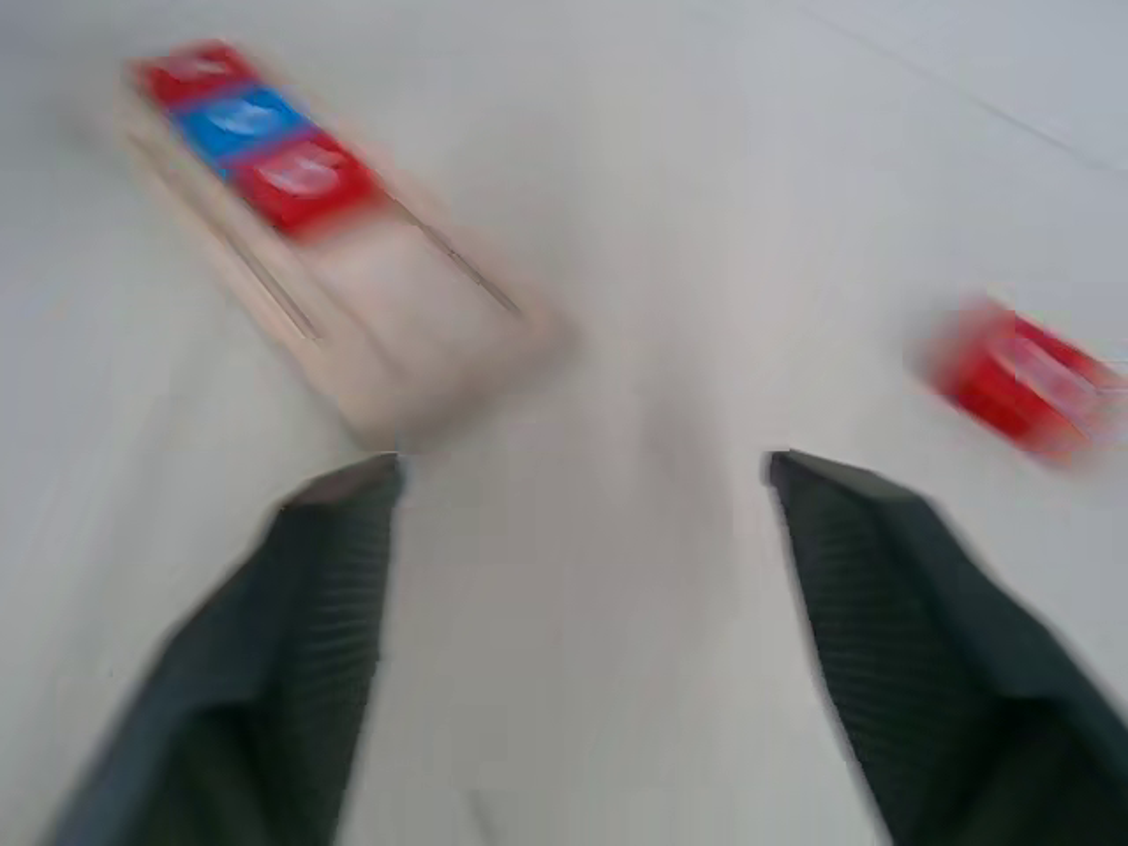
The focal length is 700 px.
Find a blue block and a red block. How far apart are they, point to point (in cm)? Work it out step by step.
Blue block: pixel (230, 127), depth ≈ 20.3 cm
Red block: pixel (198, 71), depth ≈ 21.7 cm
Difference in the image plane ≈ 3.0 cm
Depth difference = 21.7 - 20.3 = 1.4 cm
Total distance = sqrt(difference in the image plane^2 + depth difference^2) = sqrt(3.0^2 + 1.4^2) = 3.3 cm
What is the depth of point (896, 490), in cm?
7.8
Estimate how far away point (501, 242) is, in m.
0.196
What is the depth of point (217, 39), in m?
0.243
